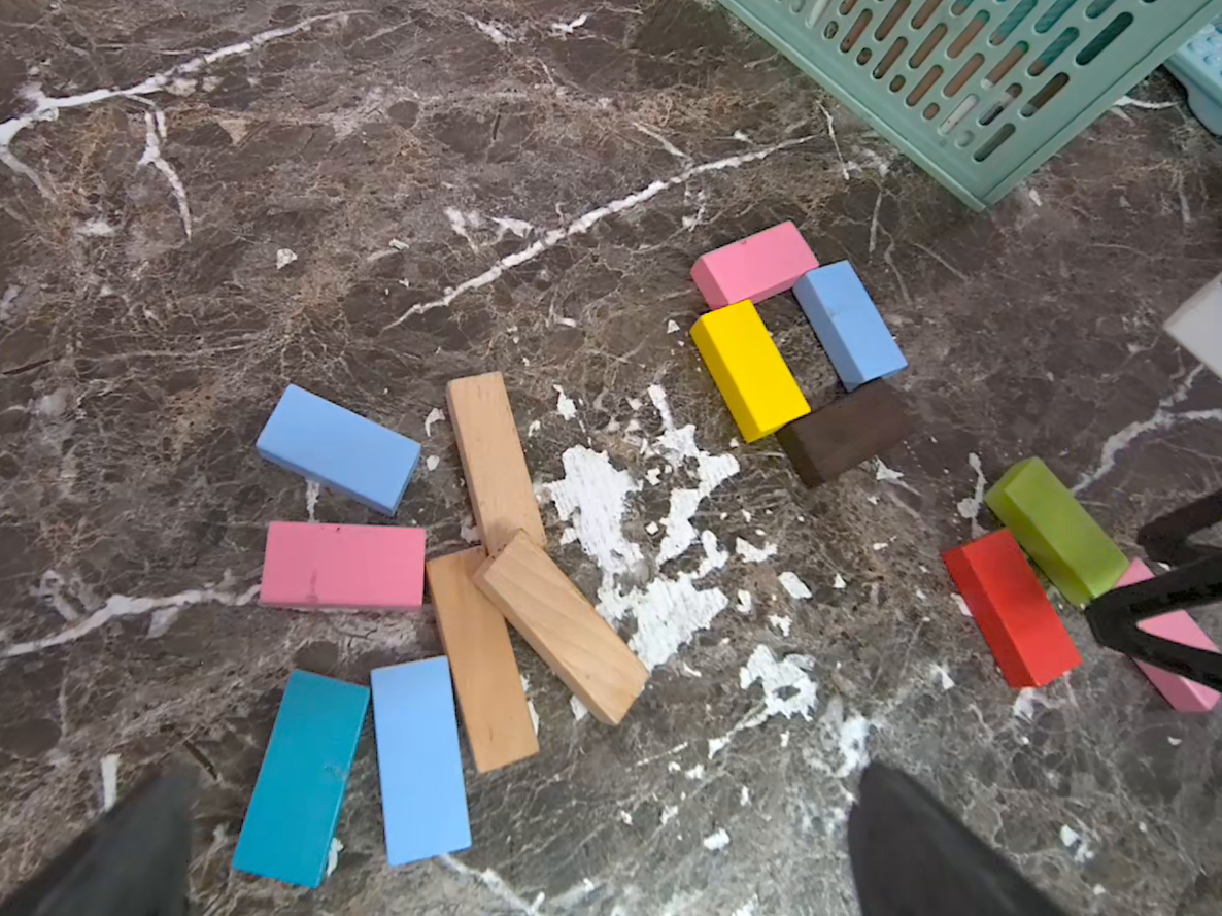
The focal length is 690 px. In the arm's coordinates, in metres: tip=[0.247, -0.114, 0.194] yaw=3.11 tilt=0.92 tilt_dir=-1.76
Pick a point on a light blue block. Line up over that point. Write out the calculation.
Light blue block: pixel (316, 438)
Spot straight below the gripper: (426, 773)
Error right in the image ≈ -0.052 m
Error up in the image ≈ 0.114 m
Image right, in the arm's axes = (cos(yaw), sin(yaw)) = (cos(3.11), sin(3.11)) = (-1.000, 0.032)
Image up, in the arm's axes = (-sin(yaw), cos(yaw)) = (-0.032, -1.000)
Move = error right × image right + error up × image up = -0.052 × (-1.000, 0.032) + 0.114 × (-0.032, -1.000) = (0.048, -0.116) m
Goal = tip + move = (0.247, -0.114) + (0.048, -0.116) = (0.295, -0.230) m
Distance to move = √(0.048² + (-0.116)²) = 0.126 m
Already lined up (within 0.02 m)? 0.126 ≥ 0.02, so no
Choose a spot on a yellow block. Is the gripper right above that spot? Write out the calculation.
Yellow block: pixel (736, 344)
Spot straight below the gripper: (426, 773)
Error right in the image ≈ 0.136 m
Error up in the image ≈ 0.171 m
Image right, in the arm's axes = (cos(yaw), sin(yaw)) = (cos(3.11), sin(3.11)) = (-1.000, 0.032)
Image up, in the arm's axes = (-sin(yaw), cos(yaw)) = (-0.032, -1.000)
Move = error right × image right + error up × image up = 0.136 × (-1.000, 0.032) + 0.171 × (-0.032, -1.000) = (-0.141, -0.167) m
Goal = tip + move = (0.247, -0.114) + (-0.141, -0.167) = (0.106, -0.281) m
Distance to move = √((-0.141)² + (-0.167)²) = 0.219 m
Lined up (within 0.02 m)? 0.219 ≥ 0.02, so no
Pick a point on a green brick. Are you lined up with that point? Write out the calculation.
Green brick: pixel (1045, 515)
Spot straight below the gripper: (426, 773)
Error right in the image ≈ 0.271 m
Error up in the image ≈ 0.098 m
Image right, in the arm's axes = (cos(yaw), sin(yaw)) = (cos(3.11), sin(3.11)) = (-1.000, 0.032)
Image up, in the arm's axes = (-sin(yaw), cos(yaw)) = (-0.032, -1.000)
Move = error right × image right + error up × image up = 0.271 × (-1.000, 0.032) + 0.098 × (-0.032, -1.000) = (-0.274, -0.089) m
Goal = tip + move = (0.247, -0.114) + (-0.274, -0.089) = (-0.027, -0.203) m
Distance to move = √((-0.274)² + (-0.089)²) = 0.288 m
Lined up (within 0.02 m)? 0.288 ≥ 0.02, so no
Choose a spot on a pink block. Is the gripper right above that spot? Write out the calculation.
Pink block: pixel (331, 563)
Spot straight below the gripper: (426, 773)
Error right in the image ≈ -0.040 m
Error up in the image ≈ 0.068 m
Image right, in the arm's axes = (cos(yaw), sin(yaw)) = (cos(3.11), sin(3.11)) = (-1.000, 0.032)
Image up, in the arm's axes = (-sin(yaw), cos(yaw)) = (-0.032, -1.000)
Move = error right × image right + error up × image up = -0.040 × (-1.000, 0.032) + 0.068 × (-0.032, -1.000) = (0.038, -0.069) m
Goal = tip + move = (0.247, -0.114) + (0.038, -0.069) = (0.285, -0.183) m
Distance to move = √(0.038² + (-0.069)²) = 0.079 m
Lined up (within 0.02 m)? 0.079 ≥ 0.02, so no
